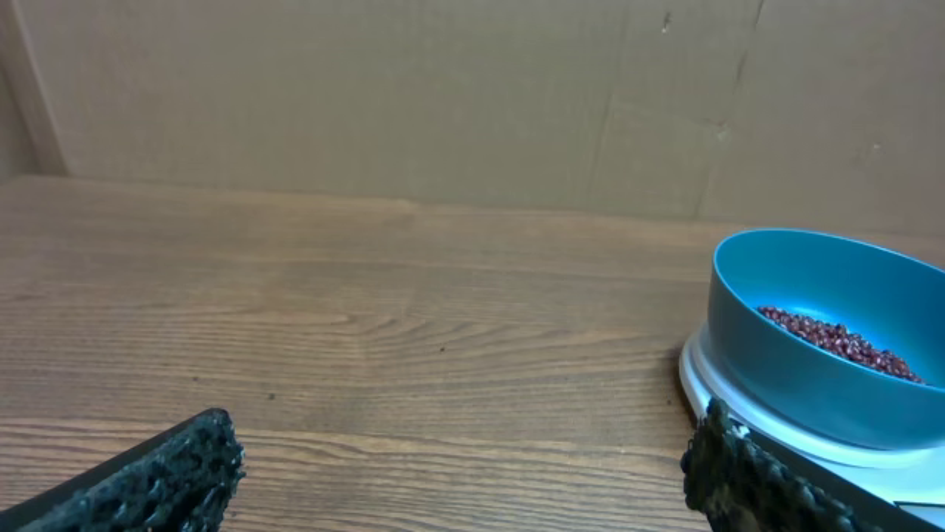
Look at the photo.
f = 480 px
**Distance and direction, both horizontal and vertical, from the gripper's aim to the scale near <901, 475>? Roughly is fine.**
right by 0.24 m, then down by 0.15 m

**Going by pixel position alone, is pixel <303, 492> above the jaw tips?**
no

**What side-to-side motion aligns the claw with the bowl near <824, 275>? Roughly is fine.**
right by 0.26 m

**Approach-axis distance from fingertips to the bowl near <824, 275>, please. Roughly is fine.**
0.25 m

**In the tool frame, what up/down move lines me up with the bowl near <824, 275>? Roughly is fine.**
down by 0.09 m

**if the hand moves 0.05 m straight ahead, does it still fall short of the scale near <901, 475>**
yes

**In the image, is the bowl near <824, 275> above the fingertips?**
yes

